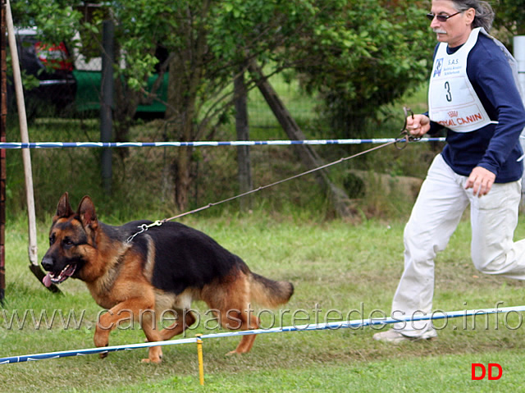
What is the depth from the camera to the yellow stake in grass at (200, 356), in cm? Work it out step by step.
Edges: (198, 333), (202, 385)
Physical size parallel to the image plane ~ 29.0 cm
Apparent size = sqrt((202 - 198)**2 + (385 - 333)**2) = 52 px
Focal length ~ 1410 px
Distance = focal length * physical size / apparent size = 1410 * 29.0 / 52 = 786.3 cm
